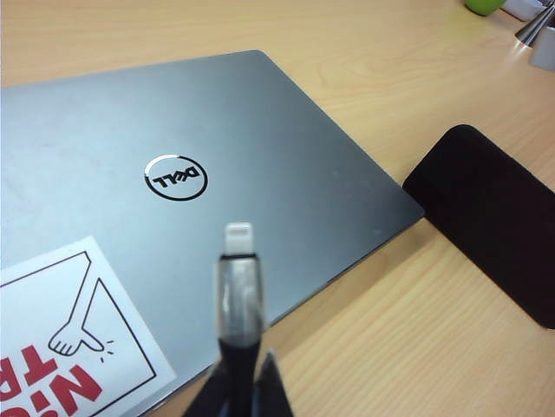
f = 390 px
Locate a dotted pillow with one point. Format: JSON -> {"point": null}
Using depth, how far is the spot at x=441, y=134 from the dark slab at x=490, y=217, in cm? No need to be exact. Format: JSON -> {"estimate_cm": 17}
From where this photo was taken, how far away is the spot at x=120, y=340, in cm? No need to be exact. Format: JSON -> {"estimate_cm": 19}
